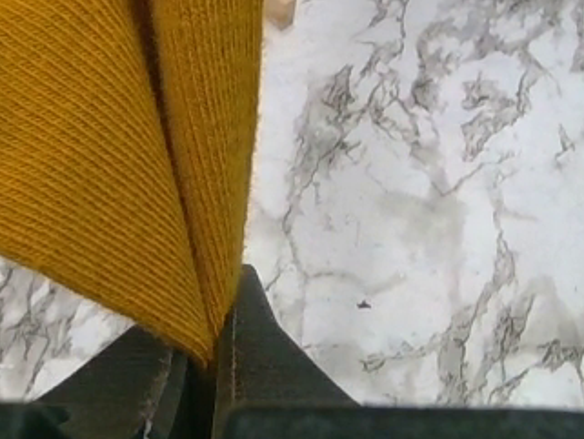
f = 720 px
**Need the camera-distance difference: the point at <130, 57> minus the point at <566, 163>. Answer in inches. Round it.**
-14

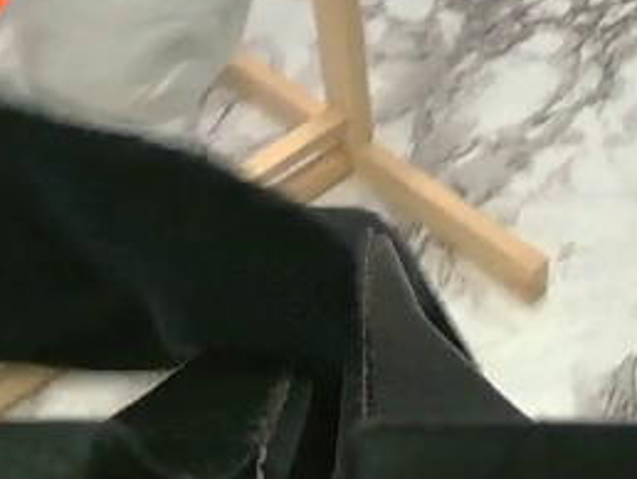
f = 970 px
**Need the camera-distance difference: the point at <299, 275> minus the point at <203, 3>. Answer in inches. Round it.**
-4

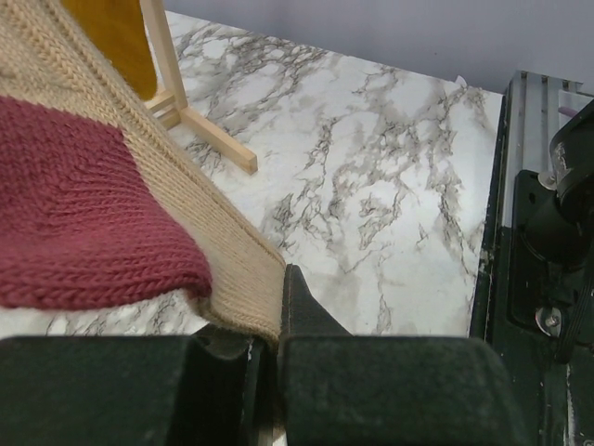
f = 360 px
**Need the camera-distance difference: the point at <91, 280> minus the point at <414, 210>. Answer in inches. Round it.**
-13

